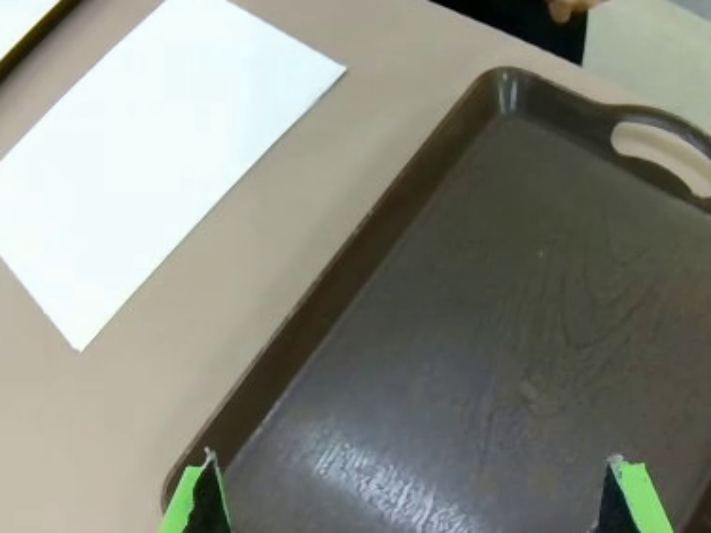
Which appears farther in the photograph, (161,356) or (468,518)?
(161,356)

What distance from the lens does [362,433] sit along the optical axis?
40.6 centimetres

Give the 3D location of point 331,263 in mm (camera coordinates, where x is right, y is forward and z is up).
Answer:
(-15, 427, 2)

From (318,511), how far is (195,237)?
0.216 metres

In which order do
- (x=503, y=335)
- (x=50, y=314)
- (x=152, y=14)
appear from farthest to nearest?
(x=152, y=14) → (x=50, y=314) → (x=503, y=335)

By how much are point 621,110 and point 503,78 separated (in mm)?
87

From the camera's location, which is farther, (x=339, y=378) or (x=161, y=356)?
(x=161, y=356)

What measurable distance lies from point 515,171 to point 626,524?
37.2cm

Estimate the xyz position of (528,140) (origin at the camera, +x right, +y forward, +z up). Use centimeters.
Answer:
(12.2, 46.7, 8.9)

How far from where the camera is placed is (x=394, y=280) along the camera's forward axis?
44.1 cm

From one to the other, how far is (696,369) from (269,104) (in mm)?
368

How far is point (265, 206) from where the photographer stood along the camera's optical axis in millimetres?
490

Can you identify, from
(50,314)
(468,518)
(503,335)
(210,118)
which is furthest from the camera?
(210,118)

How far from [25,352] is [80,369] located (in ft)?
0.181

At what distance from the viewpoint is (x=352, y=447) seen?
15.87 inches

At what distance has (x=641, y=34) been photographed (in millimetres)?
1616

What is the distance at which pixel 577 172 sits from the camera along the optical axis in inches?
17.74

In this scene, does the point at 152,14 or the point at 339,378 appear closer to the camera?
the point at 339,378

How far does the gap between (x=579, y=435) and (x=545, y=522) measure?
56mm

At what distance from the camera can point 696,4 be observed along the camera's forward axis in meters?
1.634

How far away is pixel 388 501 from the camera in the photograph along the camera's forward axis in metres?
0.386

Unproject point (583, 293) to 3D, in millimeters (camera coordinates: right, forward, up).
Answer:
(144, 416, -17)

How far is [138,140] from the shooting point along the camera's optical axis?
0.538 meters
